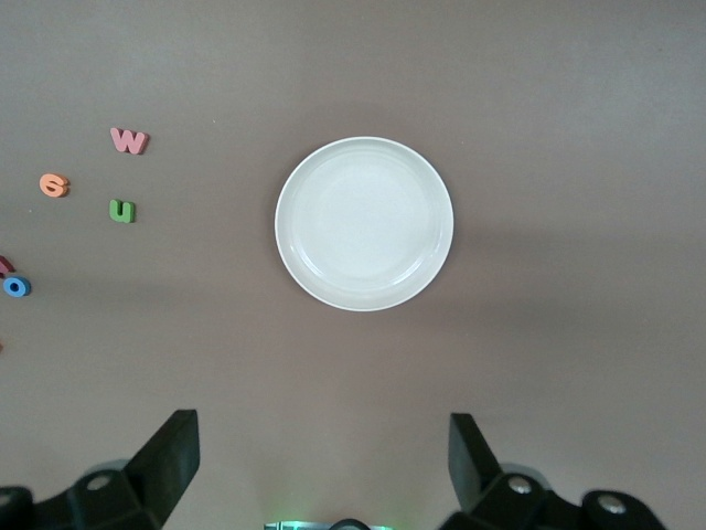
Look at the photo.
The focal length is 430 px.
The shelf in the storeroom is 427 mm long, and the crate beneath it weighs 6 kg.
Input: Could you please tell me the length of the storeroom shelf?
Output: The storeroom shelf is 427 mm long.
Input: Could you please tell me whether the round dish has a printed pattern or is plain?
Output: The round dish is plain, with no printed pattern on it.
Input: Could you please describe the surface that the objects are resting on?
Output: A plain, greyish-brown flat surface.
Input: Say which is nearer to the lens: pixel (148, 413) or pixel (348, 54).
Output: pixel (348, 54)
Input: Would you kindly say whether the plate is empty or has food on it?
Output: It is empty.
